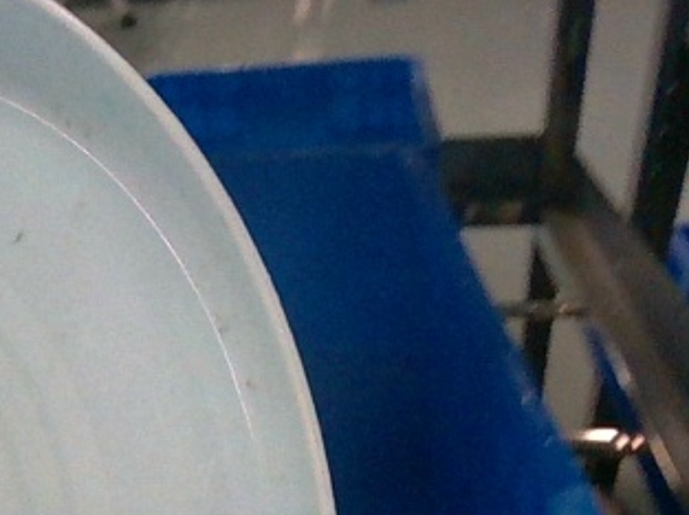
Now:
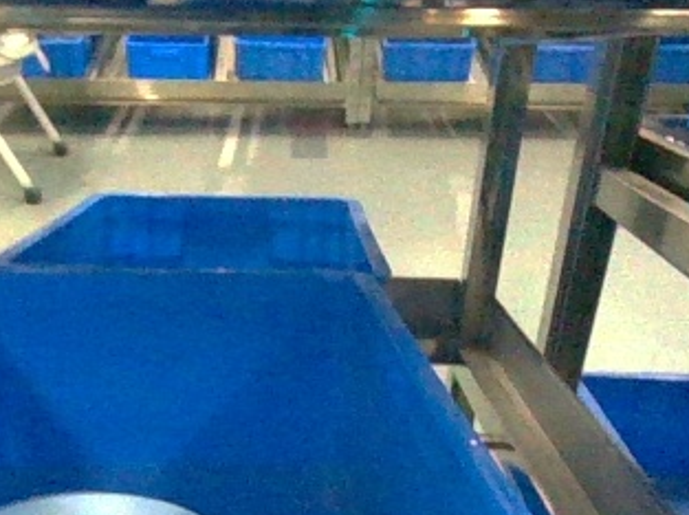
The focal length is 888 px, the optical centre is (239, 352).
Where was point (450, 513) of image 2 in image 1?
[484, 419]
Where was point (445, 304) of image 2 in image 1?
[522, 161]
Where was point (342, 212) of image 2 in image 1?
[402, 73]
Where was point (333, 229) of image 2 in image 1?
[393, 93]
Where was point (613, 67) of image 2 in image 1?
out of view
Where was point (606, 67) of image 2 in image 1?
out of view
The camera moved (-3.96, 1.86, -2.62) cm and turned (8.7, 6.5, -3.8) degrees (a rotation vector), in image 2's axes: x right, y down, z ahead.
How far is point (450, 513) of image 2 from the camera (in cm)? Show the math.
In image 1: (484, 419)
Lens distortion: small
With the camera's turn undone = (484, 419) rotated by (-8.7, -6.5, 3.8) degrees = (374, 567)
Disparity in x = 374 − 450 = -76 px
Pixels from centre = 374 − 239 = 135 px
Depth = (focal length × move right − pixels from centre × move ahead) ÷ disparity = (888 × (-3.96) − 135 × (-2.62)) ÷ (-76) = (-3516.48 − (-353.7)) ÷ (-76) = -3162.78 ÷ (-76) = 41.6 cm
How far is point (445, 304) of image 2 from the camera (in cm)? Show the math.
In image 1: (522, 161)
Lens distortion: small
With the camera's turn undone = (522, 161) rotated by (-8.7, -6.5, 3.8) degrees = (417, 317)
Disparity in x = 417 − 445 = -28 px
Pixels from centre = 417 − 239 = 178 px
Depth = (focal length × move right − pixels from centre × move ahead) ÷ disparity = (888 × (-3.96) − 178 × (-2.62)) ÷ (-28) = (-3516.48 − (-466.36)) ÷ (-28) = -3050.12 ÷ (-28) = 108.9 cm
